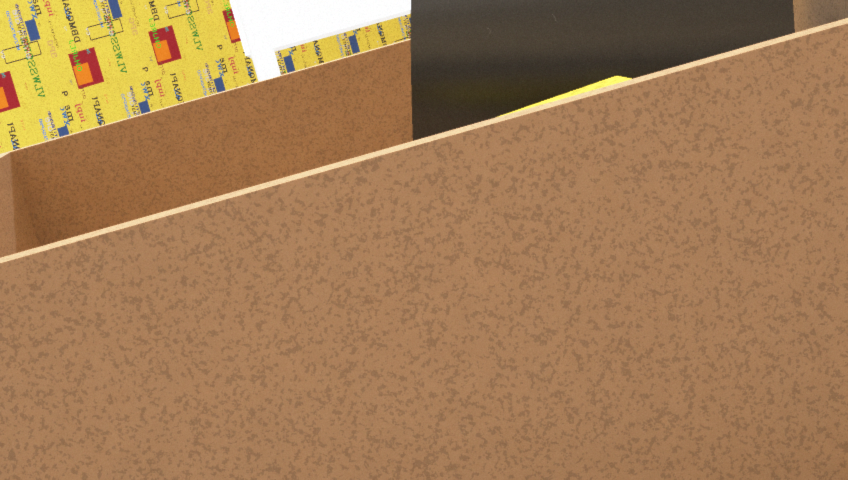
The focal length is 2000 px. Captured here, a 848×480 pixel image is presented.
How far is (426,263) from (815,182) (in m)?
0.06

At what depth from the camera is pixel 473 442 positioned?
0.970ft

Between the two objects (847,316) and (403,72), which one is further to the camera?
(403,72)

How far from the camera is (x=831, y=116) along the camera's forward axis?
29.3cm

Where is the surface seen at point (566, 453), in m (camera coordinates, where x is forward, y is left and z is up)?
(0.297, -0.021, -0.032)

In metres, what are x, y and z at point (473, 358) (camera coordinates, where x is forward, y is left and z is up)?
(0.294, -0.007, -0.017)

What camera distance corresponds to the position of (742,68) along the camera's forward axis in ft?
0.96

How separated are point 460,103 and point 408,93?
13.8 centimetres

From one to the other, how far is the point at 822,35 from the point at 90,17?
167.48 inches

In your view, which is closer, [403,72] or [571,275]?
[571,275]

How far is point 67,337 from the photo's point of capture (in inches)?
11.39

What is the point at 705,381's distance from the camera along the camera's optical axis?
0.974ft

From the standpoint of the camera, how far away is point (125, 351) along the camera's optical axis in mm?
290

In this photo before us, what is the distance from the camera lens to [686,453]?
0.30m

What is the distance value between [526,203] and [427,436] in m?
0.04

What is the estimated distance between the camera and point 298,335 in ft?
0.96

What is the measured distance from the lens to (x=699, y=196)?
29.3 centimetres

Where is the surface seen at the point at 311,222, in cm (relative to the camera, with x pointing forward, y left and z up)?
(29.0, 1.6, 0.3)

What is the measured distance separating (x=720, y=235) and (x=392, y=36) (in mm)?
4896

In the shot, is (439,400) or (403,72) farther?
(403,72)
